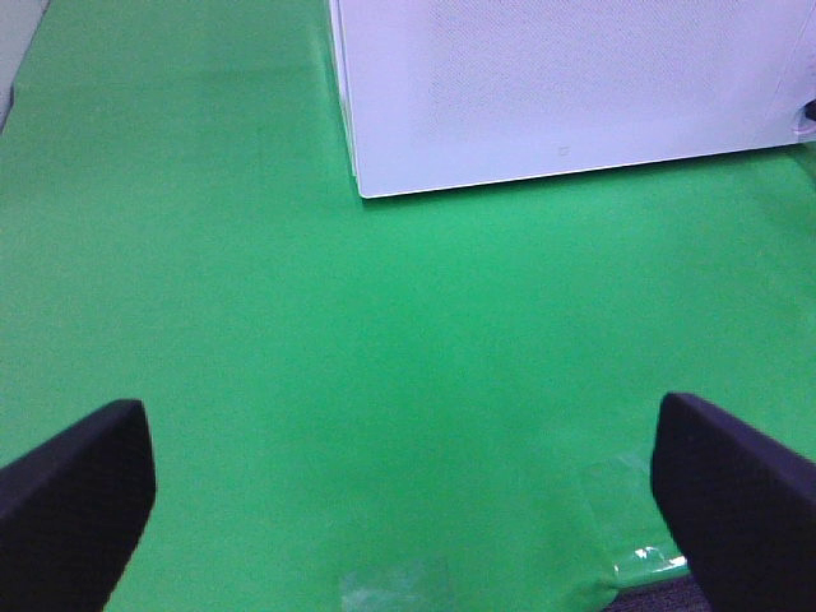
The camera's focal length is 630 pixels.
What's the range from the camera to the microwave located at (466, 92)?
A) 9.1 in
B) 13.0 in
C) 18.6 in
C) 18.6 in
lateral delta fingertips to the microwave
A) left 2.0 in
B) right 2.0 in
B) right 2.0 in
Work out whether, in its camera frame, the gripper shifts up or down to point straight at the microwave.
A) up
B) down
A) up
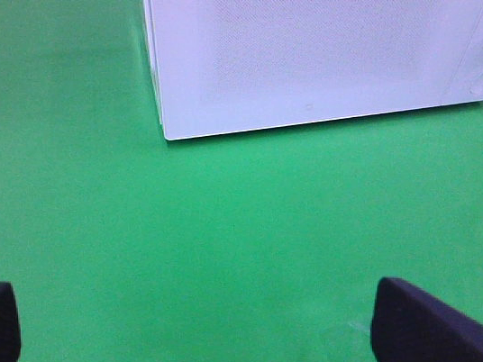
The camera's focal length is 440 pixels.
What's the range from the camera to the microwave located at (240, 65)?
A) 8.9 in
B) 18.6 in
B) 18.6 in
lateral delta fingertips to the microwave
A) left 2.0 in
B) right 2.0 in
B) right 2.0 in
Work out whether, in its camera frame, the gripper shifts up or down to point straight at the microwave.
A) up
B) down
A) up
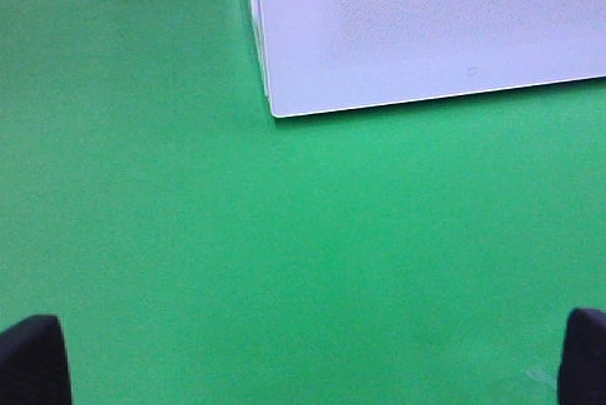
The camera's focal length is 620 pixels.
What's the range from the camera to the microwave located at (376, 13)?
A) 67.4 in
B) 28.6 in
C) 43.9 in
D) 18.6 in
D) 18.6 in
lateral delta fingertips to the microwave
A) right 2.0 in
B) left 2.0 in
A) right 2.0 in
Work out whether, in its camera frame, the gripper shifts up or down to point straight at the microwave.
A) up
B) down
A) up
